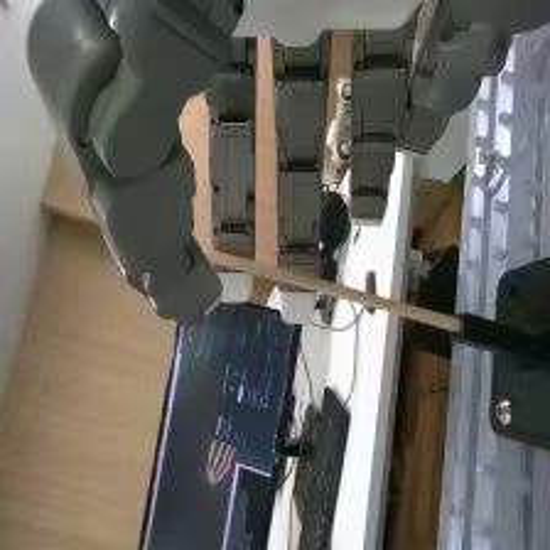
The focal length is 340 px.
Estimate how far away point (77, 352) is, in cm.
243.7
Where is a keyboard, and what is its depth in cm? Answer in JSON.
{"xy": [330, 438], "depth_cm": 67.9}
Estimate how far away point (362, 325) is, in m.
0.65
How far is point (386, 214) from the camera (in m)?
0.62
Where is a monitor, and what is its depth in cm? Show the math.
Position in the image: (224, 426)
Endpoints: (164, 421), (282, 442)
Size in the image = sqrt((282 - 164)^2 + (442 - 421)^2) = 120 px
Real size: about 31.0 cm
Depth = focal length * real size / size in the image = 340 * 31.0 / 120 = 87.8 cm
